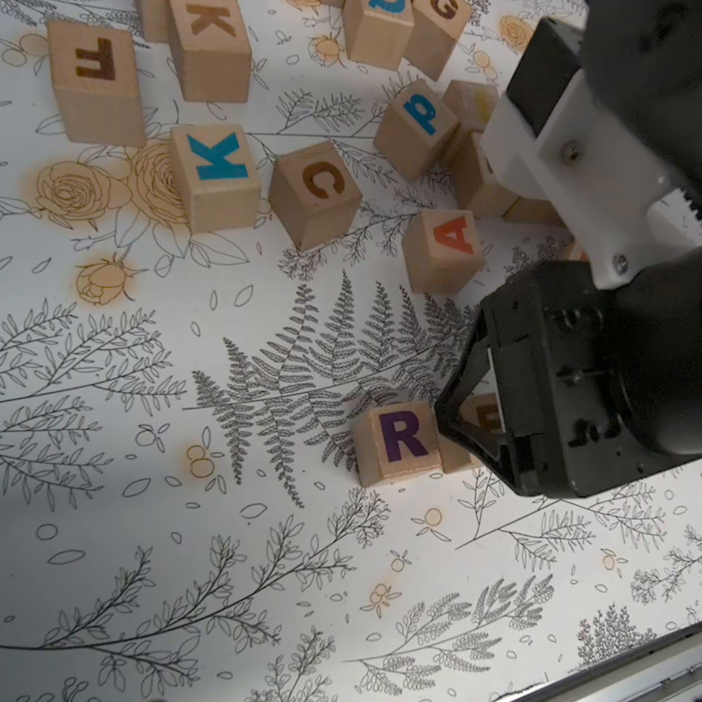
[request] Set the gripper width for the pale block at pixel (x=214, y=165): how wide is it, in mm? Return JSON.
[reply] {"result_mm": 33}
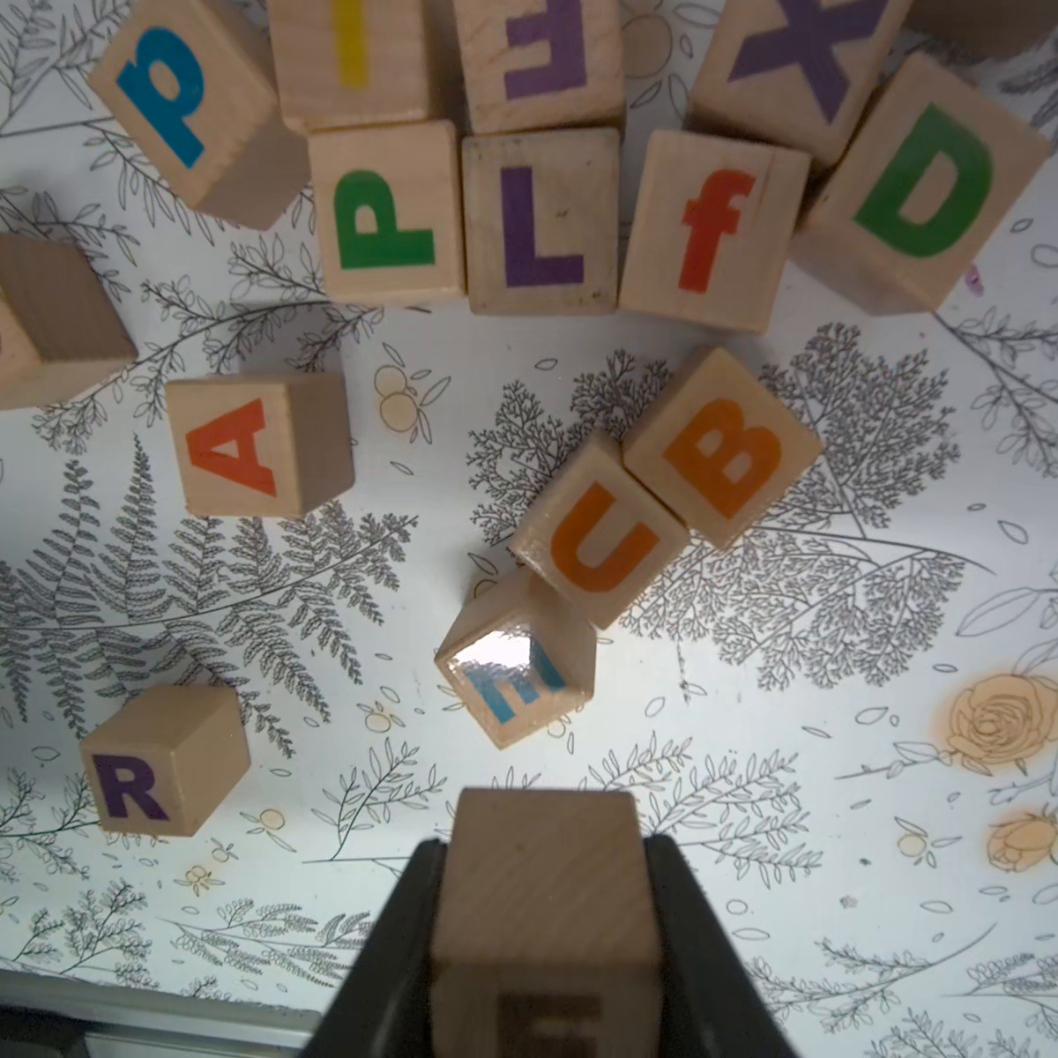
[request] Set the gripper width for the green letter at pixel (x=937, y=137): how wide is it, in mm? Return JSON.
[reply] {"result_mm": 18}
